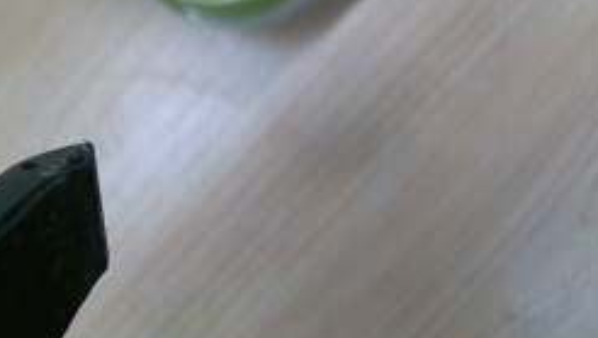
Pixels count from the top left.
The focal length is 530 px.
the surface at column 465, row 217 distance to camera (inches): 5.7
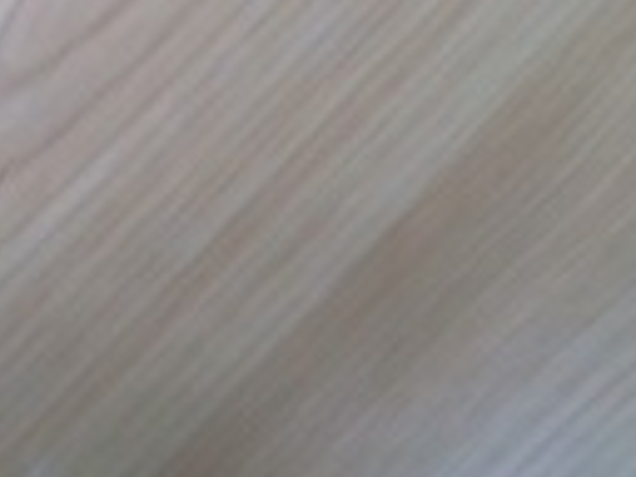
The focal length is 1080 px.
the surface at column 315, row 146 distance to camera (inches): 5.3
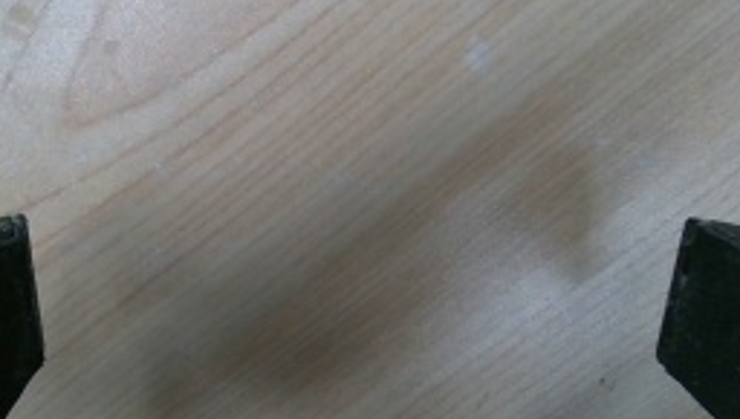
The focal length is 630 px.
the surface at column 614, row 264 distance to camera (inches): 4.6
